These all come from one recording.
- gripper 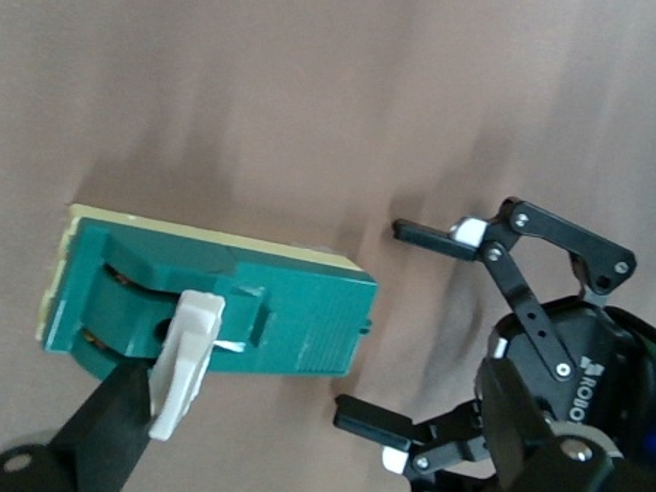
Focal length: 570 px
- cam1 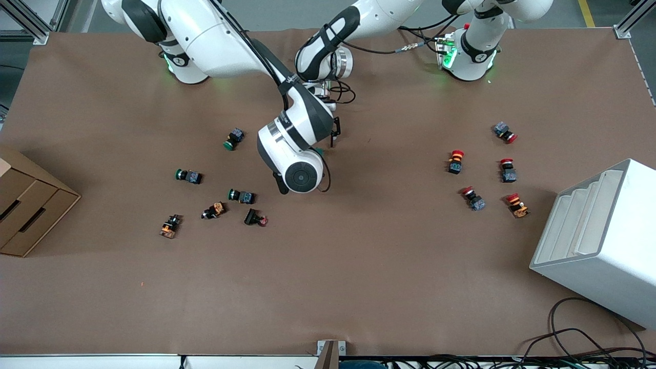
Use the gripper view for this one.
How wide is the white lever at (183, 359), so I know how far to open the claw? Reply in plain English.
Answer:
My estimate is 1.3 cm.
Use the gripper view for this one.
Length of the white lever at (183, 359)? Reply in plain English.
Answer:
I'd guess 3.8 cm.
